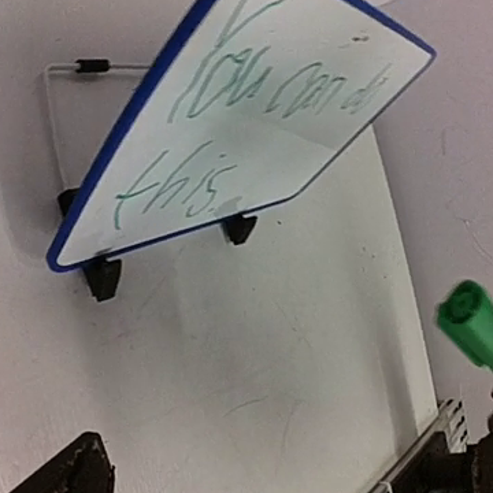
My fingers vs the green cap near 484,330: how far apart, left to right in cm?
That's 4.1 cm right.
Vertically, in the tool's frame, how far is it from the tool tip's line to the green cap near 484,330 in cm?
Target offset 2.4 cm up.
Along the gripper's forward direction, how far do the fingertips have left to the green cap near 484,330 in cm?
The green cap near 484,330: 1.5 cm.
